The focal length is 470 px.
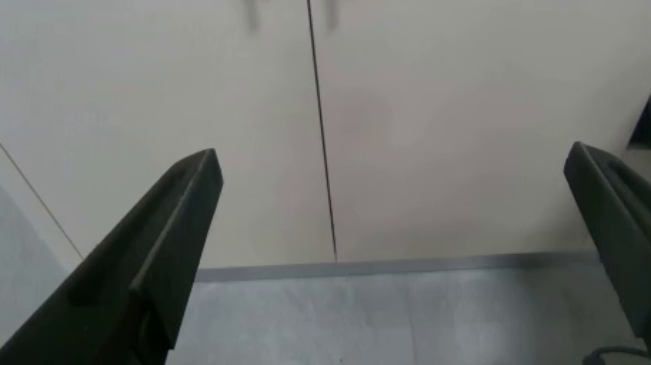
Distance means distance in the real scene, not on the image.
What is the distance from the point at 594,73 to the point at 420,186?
0.256 m

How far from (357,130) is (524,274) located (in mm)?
468

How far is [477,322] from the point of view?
76.5 cm

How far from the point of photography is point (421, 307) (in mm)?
792

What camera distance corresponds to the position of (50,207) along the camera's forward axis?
0.667 metres

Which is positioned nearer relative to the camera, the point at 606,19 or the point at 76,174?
the point at 606,19

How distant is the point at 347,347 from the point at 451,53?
0.497m

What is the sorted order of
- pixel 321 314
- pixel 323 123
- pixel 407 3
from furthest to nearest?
pixel 321 314 → pixel 323 123 → pixel 407 3

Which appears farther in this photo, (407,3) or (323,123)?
(323,123)

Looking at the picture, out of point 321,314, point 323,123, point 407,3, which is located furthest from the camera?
point 321,314

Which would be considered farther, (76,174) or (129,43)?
(76,174)

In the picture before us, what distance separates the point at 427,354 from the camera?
0.737 meters

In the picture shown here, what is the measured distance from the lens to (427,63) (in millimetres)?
508

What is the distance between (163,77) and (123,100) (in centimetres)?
6.1

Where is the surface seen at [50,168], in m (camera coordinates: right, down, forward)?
(-0.356, -0.018, 0.627)

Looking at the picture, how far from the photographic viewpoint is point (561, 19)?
1.535 ft

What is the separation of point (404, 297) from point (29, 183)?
0.590 meters

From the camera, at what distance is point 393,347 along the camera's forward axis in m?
0.750

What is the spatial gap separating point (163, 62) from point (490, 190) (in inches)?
17.75

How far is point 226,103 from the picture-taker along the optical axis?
0.550 metres

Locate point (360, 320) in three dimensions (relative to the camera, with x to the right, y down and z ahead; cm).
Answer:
(6.1, 23.4, 78.7)

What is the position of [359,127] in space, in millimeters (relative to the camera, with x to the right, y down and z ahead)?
(42, -68, 570)

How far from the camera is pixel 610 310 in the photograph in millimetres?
759
